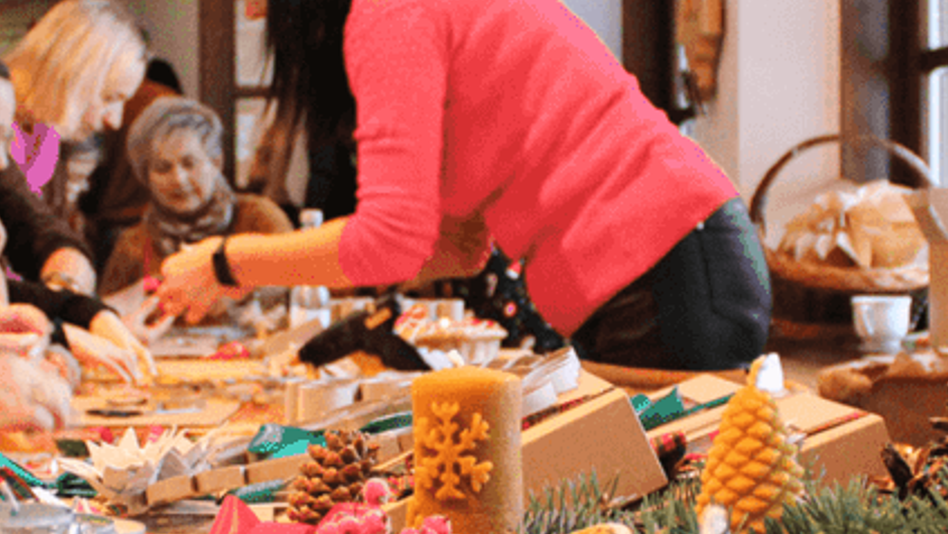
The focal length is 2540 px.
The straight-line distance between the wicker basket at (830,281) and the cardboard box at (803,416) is 2.4 m.
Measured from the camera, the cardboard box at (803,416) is 1.7 m away.
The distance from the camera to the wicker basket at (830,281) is 3.9 m.
